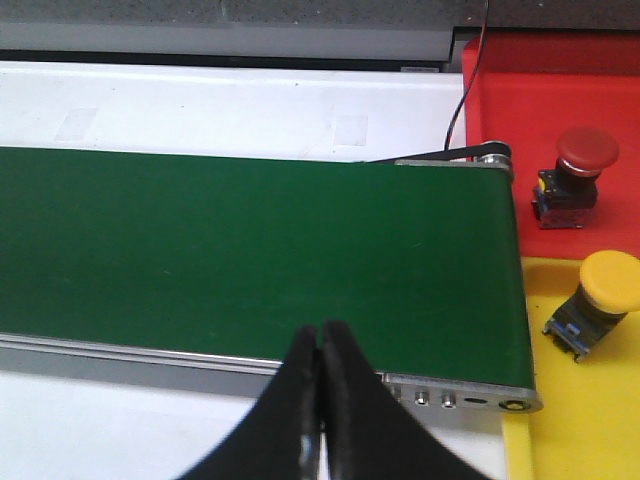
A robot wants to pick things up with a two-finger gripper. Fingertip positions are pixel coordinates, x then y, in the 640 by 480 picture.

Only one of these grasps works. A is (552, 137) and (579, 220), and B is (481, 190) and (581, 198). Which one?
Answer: A

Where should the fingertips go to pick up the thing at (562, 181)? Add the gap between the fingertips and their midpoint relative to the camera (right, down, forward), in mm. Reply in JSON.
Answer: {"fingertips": [[532, 179], [615, 173]], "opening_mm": 57, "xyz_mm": [183, -37, 354]}

